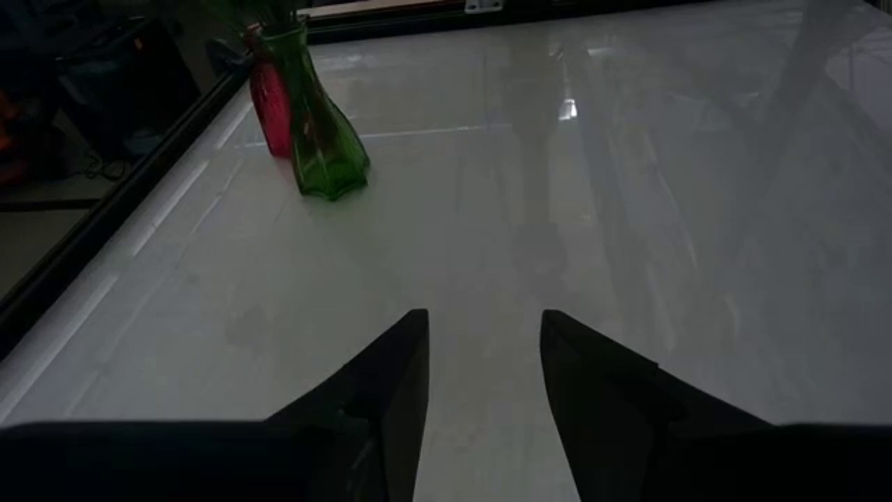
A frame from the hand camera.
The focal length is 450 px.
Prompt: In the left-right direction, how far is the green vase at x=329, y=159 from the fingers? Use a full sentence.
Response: Measured left/right from the fingertips, the green vase at x=329, y=159 sits 0.104 m left.

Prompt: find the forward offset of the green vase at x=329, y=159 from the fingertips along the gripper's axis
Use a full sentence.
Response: The approach-axis offset between the TCP and the green vase at x=329, y=159 is 0.256 m.

